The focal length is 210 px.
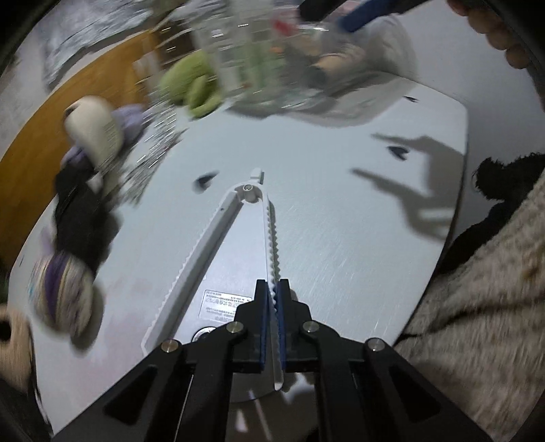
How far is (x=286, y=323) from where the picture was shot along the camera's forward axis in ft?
0.277

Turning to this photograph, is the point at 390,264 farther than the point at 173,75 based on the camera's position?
No

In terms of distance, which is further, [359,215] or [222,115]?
[222,115]

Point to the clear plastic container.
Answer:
[307,68]

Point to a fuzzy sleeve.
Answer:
[477, 306]

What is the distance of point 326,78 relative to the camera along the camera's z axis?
9.01 inches

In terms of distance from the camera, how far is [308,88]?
0.231m

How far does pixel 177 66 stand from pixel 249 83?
216 millimetres

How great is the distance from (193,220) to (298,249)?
9.6 cm

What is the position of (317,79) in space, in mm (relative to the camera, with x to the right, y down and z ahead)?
(64, -209, 226)

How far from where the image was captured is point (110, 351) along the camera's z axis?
0.395ft

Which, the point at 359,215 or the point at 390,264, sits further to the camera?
the point at 359,215

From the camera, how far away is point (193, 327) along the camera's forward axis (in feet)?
0.397

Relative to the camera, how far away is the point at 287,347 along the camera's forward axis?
0.234 ft

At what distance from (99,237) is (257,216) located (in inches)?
7.10

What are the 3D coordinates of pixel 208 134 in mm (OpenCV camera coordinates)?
(-86, -133, 257)

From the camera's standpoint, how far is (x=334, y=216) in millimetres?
153

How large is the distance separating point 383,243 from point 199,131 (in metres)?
0.274

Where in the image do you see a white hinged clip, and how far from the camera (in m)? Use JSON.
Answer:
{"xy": [269, 238], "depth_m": 0.141}

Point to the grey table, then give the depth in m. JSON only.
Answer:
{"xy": [341, 238], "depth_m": 0.143}

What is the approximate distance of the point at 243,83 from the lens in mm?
258
